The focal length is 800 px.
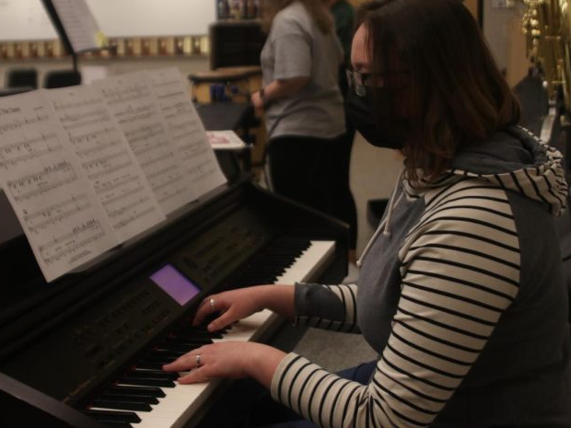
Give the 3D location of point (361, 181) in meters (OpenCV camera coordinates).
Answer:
(0.66, -0.28, 7.04)

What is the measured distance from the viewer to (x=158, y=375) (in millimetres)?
1446

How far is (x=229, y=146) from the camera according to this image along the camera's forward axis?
2.66 m

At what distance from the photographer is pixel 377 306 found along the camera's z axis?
51.7 inches

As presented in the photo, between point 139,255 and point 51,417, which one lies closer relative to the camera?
point 51,417

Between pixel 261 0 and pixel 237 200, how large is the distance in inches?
68.9

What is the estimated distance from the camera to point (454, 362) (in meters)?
1.16

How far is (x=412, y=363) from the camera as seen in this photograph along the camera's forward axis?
117 centimetres

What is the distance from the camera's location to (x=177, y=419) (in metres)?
1.30

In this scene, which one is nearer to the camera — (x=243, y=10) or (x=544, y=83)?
(x=544, y=83)

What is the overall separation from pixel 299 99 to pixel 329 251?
151cm

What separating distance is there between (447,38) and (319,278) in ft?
3.55

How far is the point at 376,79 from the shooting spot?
1.26 m

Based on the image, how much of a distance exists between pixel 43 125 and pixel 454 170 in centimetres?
75

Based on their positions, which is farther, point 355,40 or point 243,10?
point 243,10

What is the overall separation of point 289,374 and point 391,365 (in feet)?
0.65

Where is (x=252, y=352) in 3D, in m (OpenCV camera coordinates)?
(-0.06, 0.24, 1.37)

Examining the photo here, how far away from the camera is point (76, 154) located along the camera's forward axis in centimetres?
153

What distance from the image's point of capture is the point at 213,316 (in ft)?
5.60

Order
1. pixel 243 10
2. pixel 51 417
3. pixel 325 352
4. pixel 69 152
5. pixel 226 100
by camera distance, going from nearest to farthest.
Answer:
pixel 51 417 → pixel 69 152 → pixel 325 352 → pixel 226 100 → pixel 243 10

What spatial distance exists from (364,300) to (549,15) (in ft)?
5.68

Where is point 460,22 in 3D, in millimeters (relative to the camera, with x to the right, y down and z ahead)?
(266, -290, 1228)

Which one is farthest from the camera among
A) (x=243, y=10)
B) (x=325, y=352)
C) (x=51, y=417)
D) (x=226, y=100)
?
(x=243, y=10)
